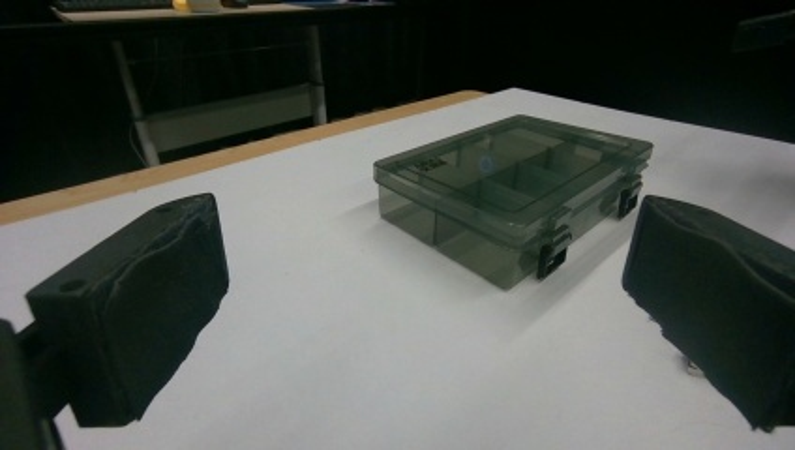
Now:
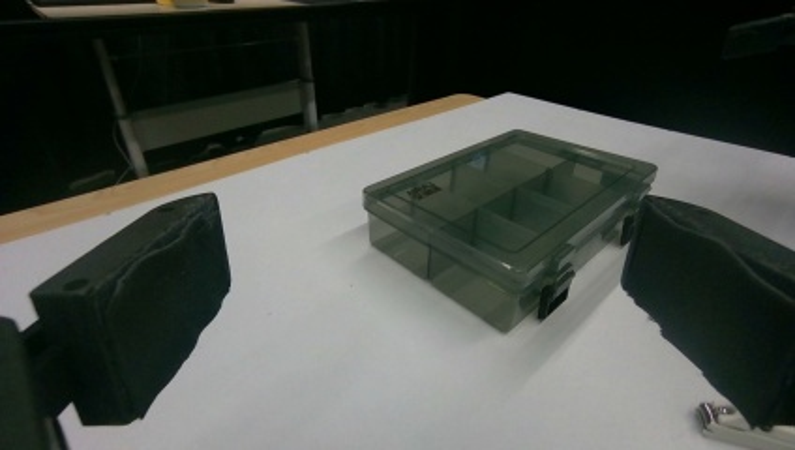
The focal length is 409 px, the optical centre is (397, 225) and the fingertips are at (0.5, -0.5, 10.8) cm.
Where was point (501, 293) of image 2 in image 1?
[503, 254]
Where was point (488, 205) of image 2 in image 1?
[492, 177]
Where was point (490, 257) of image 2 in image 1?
[492, 216]
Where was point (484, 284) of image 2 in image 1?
[489, 248]
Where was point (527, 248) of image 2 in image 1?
[527, 208]
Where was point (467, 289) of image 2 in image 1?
[472, 253]
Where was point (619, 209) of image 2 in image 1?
[616, 182]
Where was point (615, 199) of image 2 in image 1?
[611, 171]
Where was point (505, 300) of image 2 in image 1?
[507, 263]
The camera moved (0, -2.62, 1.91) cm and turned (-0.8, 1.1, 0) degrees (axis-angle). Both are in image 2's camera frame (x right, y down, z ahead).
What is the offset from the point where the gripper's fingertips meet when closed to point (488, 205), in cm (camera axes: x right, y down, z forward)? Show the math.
Same point in image 1: (492, 177)
Lens distortion: small
Without the rotation = (492, 177) rotated by (0.8, -1.1, 0) degrees = (484, 171)
Disparity in y = 171 − 205 = -34 px
Pixels from centre = 171 − 225 = -54 px
Depth = (focal length × move down − pixels from centre × move ahead) ÷ disparity = (409 × (-2.62) − (-54) × 1.91) ÷ (-34) = (-1071.58 − (-103.14)) ÷ (-34) = -968.44 ÷ (-34) = 28.5 cm
Right of the camera = (x − centre x) × depth ÷ focal length = (488 − 397) × 28.5 ÷ 409 = 6.3 cm
Down from the camera = (y − centre y) × depth ÷ focal length = (205 − 225) × 28.5 ÷ 409 = -1.4 cm
From the fingertips = (right, down, depth) − fingertips = (6.3, -1.4, 28.5) − (0.5, -0.5, 10.8) = (5.8, -0.9, 17.7) cm
Would the fingertips close on that exact spot? no
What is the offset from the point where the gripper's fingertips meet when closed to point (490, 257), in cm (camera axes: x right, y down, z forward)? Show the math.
Same point in image 1: (492, 216)
Lens distortion: small
Without the rotation = (492, 216) rotated by (0.8, -1.1, 0) degrees = (484, 210)
Disparity in y = 210 − 257 = -47 px
Pixels from centre = 210 − 225 = -15 px
Depth = (focal length × move down − pixels from centre × move ahead) ÷ disparity = (409 × (-2.62) − (-15) × 1.91) ÷ (-47) = (-1071.58 − (-28.65)) ÷ (-47) = -1042.93 ÷ (-47) = 22.2 cm
Right of the camera = (x − centre x) × depth ÷ focal length = (490 − 397) × 22.2 ÷ 409 = 5.0 cm
Down from the camera = (y − centre y) × depth ÷ focal length = (257 − 225) × 22.2 ÷ 409 = 1.7 cm
From the fingertips = (right, down, depth) − fingertips = (5.0, 1.7, 22.2) − (0.5, -0.5, 10.8) = (4.5, 2.2, 11.4) cm
Would the fingertips close on that exact spot? no
